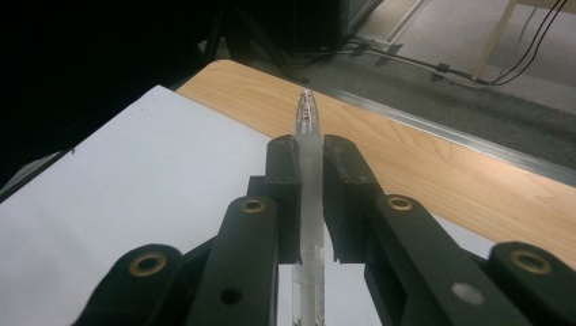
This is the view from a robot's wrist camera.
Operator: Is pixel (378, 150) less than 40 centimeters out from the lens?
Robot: Yes
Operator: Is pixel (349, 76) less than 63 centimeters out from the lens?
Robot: No
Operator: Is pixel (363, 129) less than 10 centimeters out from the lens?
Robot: No
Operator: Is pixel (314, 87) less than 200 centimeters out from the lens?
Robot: Yes
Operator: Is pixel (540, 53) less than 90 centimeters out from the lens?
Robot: No
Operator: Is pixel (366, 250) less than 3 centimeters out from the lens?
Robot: No
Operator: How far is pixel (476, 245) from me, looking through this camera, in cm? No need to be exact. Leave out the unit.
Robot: 22
